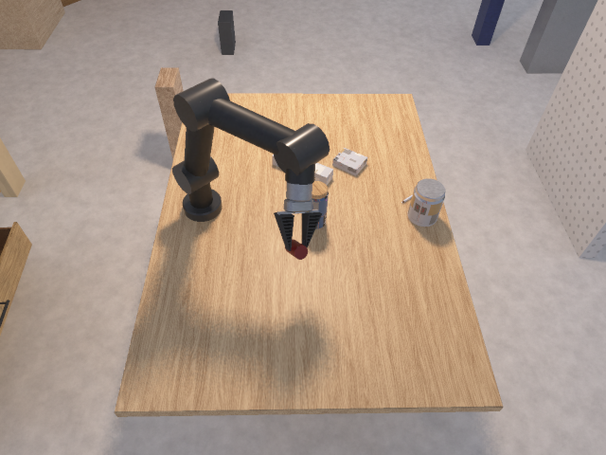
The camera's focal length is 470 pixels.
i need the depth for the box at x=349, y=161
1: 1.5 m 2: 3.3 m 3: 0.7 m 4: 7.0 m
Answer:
1
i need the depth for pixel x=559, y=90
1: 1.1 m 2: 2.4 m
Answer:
2
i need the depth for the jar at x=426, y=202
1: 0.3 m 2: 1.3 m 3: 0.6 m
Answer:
2
